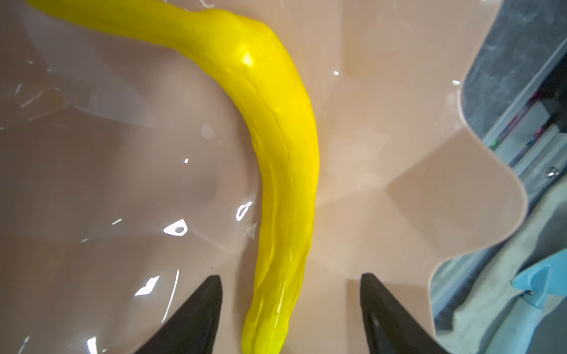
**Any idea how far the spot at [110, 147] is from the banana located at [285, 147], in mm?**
89 millimetres

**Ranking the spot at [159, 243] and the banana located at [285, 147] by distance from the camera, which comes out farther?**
the spot at [159, 243]

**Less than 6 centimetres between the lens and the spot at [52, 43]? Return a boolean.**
false

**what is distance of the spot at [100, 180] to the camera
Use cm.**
10.4 centimetres

